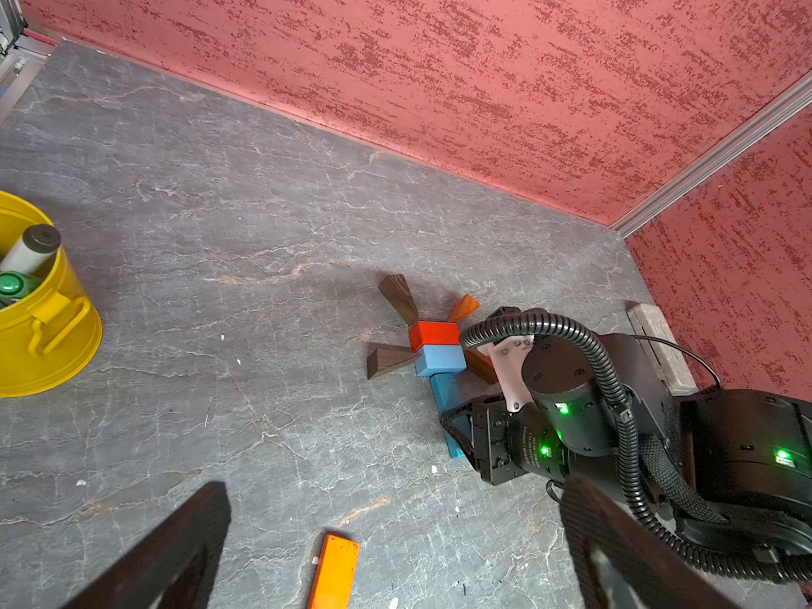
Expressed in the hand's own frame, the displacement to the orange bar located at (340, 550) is 4.8 cm left, 22.0 cm down and 10.7 cm forward.
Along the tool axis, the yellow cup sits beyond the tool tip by 11.8 cm.
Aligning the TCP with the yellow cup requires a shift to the left.
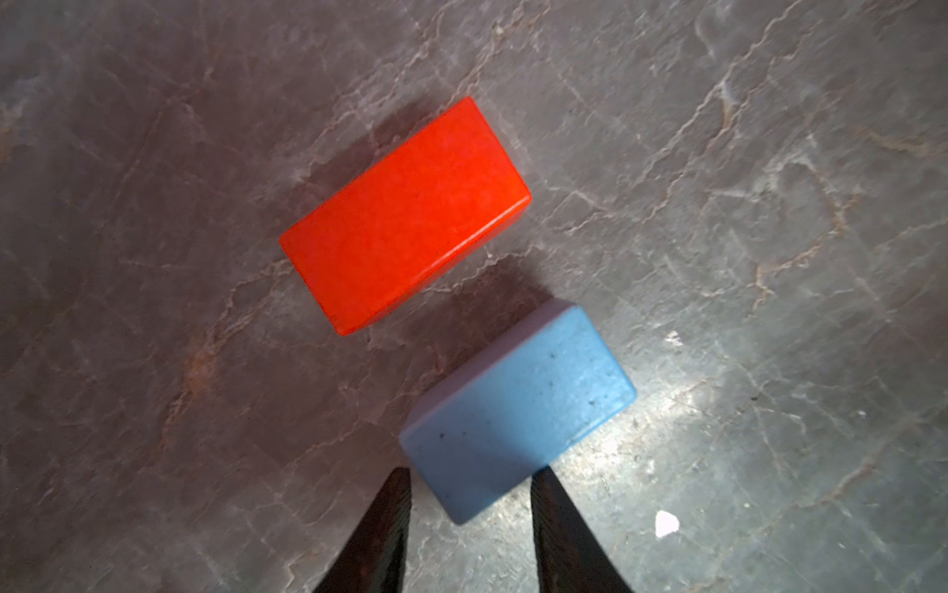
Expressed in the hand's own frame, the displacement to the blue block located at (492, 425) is 0.5 cm right, 2.2 cm up and 0.1 cm back.
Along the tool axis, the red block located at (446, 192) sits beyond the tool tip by 2.2 cm.
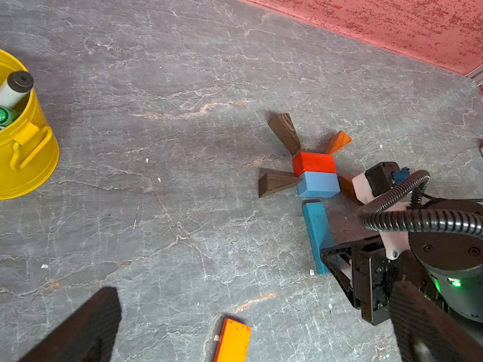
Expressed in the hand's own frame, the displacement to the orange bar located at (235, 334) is 2.2 cm left, 21.8 cm down and 11.4 cm forward.
